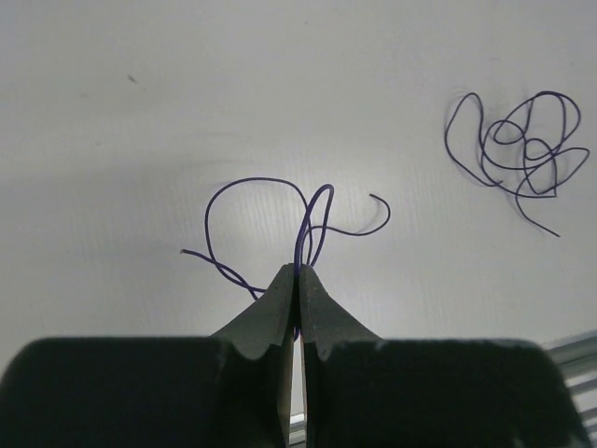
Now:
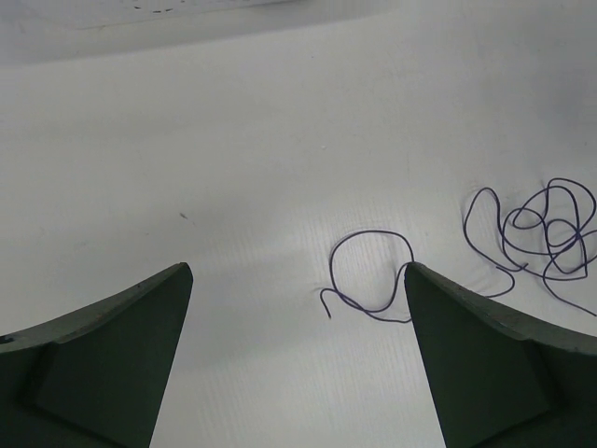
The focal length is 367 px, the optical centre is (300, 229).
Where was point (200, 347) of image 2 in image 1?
[146, 238]
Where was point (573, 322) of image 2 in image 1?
[535, 243]
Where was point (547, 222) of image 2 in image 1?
[526, 138]
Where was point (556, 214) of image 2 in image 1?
[535, 132]
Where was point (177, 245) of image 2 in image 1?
[123, 115]
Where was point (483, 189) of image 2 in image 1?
[469, 95]
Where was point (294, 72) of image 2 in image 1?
out of view
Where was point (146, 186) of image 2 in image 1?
[84, 36]
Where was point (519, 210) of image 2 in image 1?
[501, 122]
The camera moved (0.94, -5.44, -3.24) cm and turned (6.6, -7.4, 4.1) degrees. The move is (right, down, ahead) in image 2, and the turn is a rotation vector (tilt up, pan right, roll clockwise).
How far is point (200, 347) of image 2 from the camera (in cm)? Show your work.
Match in image 1: (146, 238)
Lens distortion: small
Without the rotation = (146, 238) rotated by (-6.6, 7.4, -4.1) degrees = (200, 288)
Disparity in y = 288 - 347 = -59 px
Pixels from centre = 288 - 229 = 59 px
Depth = (focal length * move down - pixels from centre * move ahead) / disparity = (367 * (-5.44) - 59 * (-3.24)) / (-59) = (-1996.48 - (-191.16)) / (-59) = -1805.32 / (-59) = 30.6 cm
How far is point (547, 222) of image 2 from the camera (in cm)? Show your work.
Match in image 1: (526, 138)
Lens distortion: small
Without the rotation = (526, 138) rotated by (-6.6, 7.4, -4.1) degrees = (584, 157)
Disparity in y = 157 - 222 = -65 px
Pixels from centre = 157 - 229 = -72 px
Depth = (focal length * move down - pixels from centre * move ahead) / disparity = (367 * (-5.44) - (-72) * (-3.24)) / (-65) = (-1996.48 - 233.28) / (-65) = -2229.76 / (-65) = 34.3 cm
